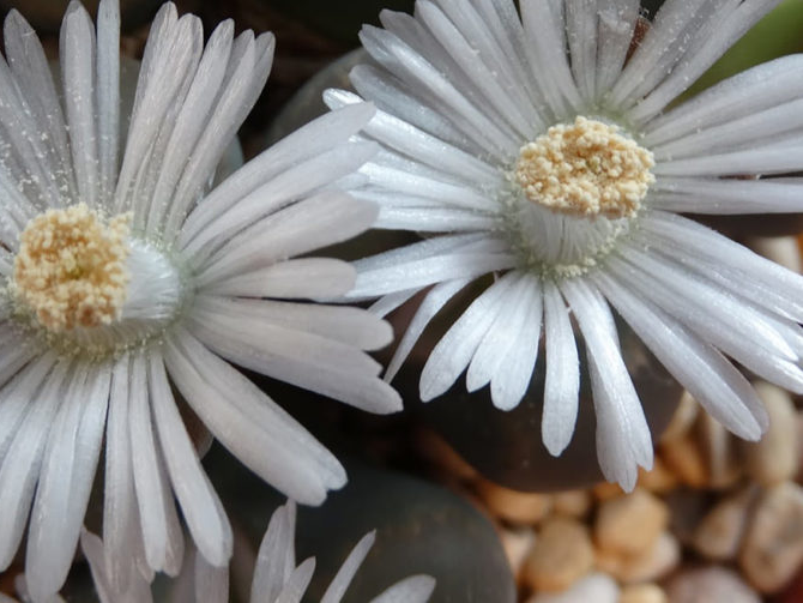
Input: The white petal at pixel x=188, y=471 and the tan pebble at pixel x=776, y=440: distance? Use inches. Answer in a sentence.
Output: I'd say 2.4in.
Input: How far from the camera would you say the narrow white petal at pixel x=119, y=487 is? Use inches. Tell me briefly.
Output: Maybe 3.4in.
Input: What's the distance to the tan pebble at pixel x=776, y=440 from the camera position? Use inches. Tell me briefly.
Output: Roughly 5.1in from the viewpoint.
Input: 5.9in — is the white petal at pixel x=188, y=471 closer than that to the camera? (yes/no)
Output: yes
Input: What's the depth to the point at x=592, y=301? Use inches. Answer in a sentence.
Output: I'd say 3.6in.
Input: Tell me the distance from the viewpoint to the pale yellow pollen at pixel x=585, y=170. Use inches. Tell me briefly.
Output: Roughly 3.7in from the viewpoint.
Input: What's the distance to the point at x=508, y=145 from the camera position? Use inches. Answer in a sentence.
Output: That's 3.9in.
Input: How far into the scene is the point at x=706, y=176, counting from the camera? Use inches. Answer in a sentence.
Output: I'd say 3.8in.
